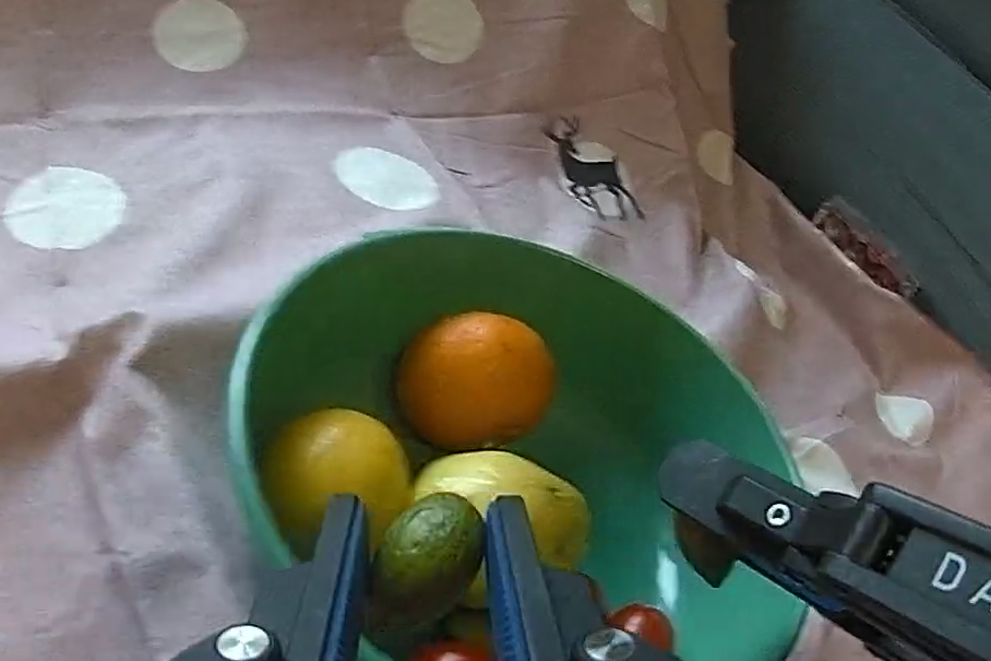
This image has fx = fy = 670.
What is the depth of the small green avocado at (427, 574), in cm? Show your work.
Real span ~ 1.9 cm
Endpoints: (377, 549), (466, 594)
Span in the image = sqrt((466 - 377)**2 + (594 - 549)**2) = 100 px
Distance = focal length * real span / span in the image = 670 * 1.9 / 100 = 12.7 cm
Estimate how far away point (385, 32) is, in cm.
49.4
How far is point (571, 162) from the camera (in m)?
0.527
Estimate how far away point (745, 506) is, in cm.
12.6
